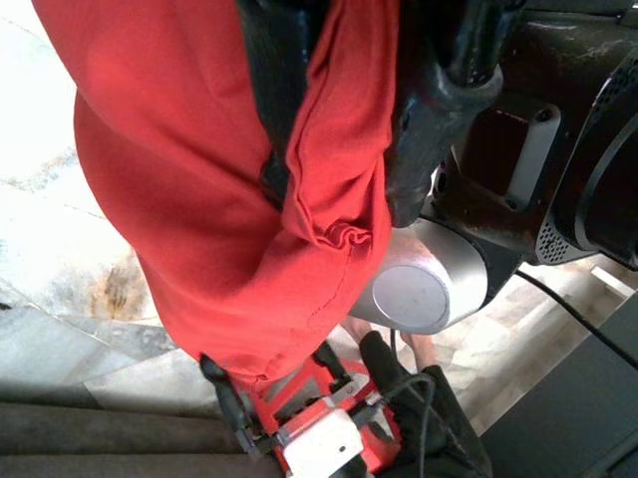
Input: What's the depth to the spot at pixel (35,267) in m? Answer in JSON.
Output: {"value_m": 0.840}
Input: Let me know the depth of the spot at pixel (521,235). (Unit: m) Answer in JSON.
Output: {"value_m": 0.212}
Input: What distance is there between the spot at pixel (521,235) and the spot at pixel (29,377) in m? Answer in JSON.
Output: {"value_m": 1.166}
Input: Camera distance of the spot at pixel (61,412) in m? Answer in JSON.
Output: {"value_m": 0.928}
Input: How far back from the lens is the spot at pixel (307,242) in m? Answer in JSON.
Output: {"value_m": 0.071}
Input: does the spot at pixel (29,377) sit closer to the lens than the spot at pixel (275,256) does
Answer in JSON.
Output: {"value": false}
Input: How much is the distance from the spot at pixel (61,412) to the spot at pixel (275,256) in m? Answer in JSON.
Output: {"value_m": 1.125}
